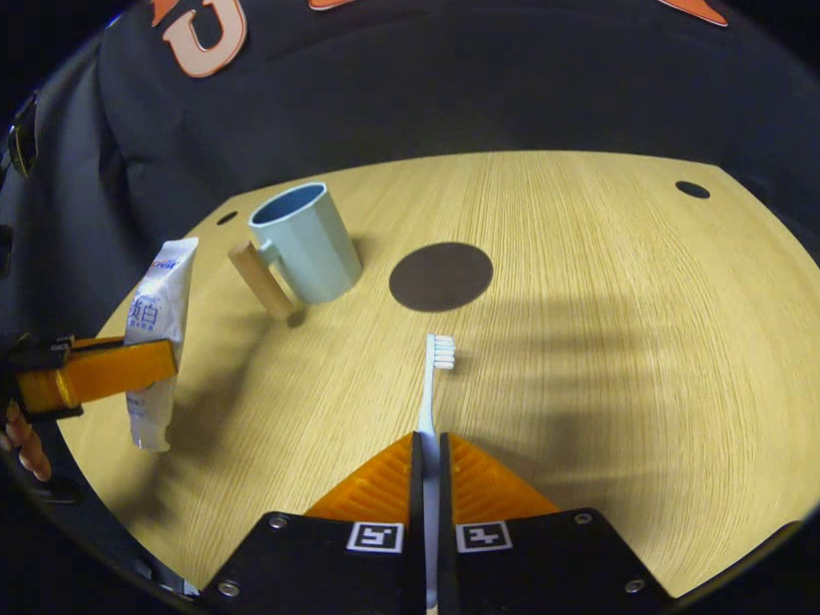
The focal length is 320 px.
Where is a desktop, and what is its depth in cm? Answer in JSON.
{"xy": [631, 333], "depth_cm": 18.7}
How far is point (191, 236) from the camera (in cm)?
51.9
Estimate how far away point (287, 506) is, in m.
0.145
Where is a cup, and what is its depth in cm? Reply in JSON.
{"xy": [305, 241], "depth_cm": 22.9}
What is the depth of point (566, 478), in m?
0.133
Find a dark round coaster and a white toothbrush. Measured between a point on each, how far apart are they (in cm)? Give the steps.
Dark round coaster: pixel (440, 275), depth ≈ 26.6 cm
White toothbrush: pixel (429, 416), depth ≈ 15.1 cm
Offset in the image plane ≈ 9.0 cm
Depth offset = 26.6 − 15.1 = 11.5 cm
Straight-line distance = √(offset in the image plane² + depth offset²) = √(9.0² + 11.5²) = 14.6 cm
